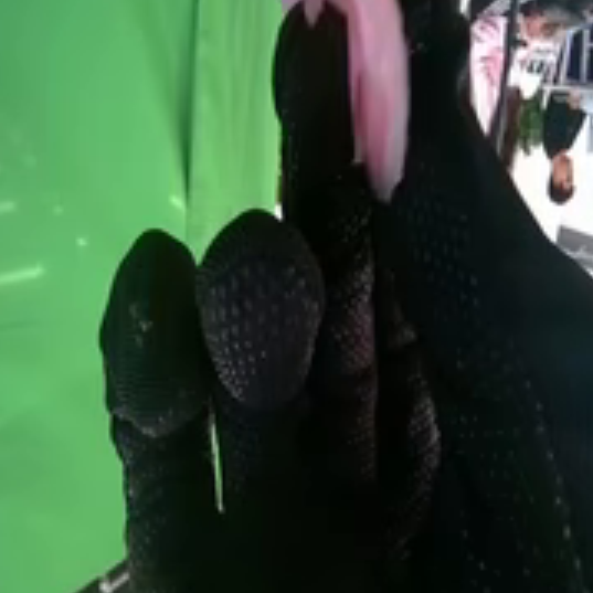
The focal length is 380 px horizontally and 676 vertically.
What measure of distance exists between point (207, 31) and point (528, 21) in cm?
186.8

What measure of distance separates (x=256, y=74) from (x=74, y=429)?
822mm

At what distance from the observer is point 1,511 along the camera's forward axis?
1.035 meters

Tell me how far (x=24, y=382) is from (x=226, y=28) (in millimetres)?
791

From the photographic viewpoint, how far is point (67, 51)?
35.63 inches

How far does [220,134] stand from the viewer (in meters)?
1.177

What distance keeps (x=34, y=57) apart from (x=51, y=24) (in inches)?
2.26

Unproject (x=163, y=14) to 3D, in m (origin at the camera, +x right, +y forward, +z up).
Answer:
(-0.360, 1.018, 0.431)

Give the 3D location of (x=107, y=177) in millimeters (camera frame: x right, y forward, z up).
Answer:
(-507, 1013, 181)

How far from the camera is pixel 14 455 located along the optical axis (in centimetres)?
102.9

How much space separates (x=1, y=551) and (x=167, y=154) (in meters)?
0.773

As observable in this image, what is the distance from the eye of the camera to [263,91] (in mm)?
1245

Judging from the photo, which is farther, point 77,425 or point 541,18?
point 541,18

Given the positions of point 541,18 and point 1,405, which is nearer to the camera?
point 1,405

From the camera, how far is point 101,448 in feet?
3.818

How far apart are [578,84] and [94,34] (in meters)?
2.937

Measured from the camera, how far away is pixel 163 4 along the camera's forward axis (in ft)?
3.329

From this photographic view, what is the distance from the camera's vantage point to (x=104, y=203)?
102.3 cm

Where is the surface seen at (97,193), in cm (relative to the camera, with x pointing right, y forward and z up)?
(-53.2, 100.9, 15.5)

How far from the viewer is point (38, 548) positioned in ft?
3.644

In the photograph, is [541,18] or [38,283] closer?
[38,283]
